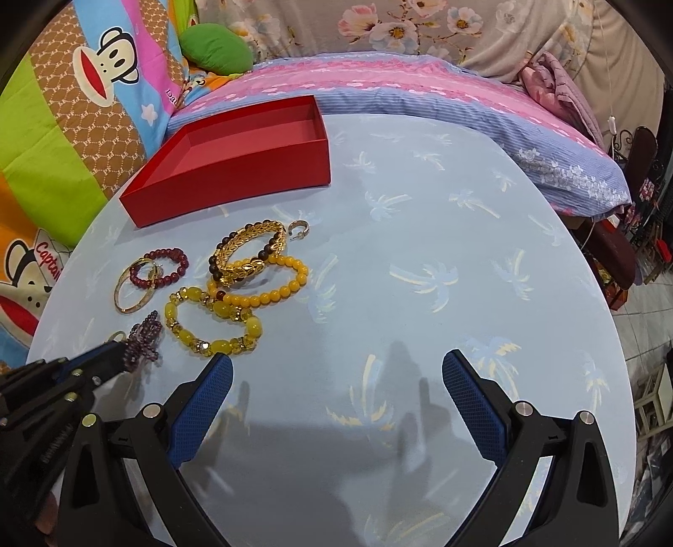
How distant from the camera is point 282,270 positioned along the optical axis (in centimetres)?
19.1

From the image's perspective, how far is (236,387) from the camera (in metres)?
0.14

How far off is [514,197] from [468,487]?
28.6cm

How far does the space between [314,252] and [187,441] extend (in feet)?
0.52

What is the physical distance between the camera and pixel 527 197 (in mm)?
240

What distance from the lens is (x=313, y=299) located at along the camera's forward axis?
0.574ft

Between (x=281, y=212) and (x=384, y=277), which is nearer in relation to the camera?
(x=384, y=277)

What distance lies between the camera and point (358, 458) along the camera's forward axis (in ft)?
0.38

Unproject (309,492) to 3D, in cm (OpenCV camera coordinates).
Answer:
(-1.4, 10.9, 10.3)

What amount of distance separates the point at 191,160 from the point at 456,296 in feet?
1.36

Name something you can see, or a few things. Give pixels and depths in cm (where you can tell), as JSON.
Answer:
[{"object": "pink-blue pillow", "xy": [421, 93], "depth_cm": 41.8}, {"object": "small hoop earring", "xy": [299, 229]}, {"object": "table", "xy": [421, 274], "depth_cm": 18.2}]

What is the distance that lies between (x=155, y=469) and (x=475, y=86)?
1.04m

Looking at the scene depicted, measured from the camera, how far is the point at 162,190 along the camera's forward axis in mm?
213

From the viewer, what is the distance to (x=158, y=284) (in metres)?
0.19

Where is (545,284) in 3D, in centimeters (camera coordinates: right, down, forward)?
(17.4, 0.1, 16.8)

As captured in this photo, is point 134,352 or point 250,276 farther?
point 250,276

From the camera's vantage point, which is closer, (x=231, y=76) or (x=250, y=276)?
(x=250, y=276)

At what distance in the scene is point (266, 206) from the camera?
23.7cm
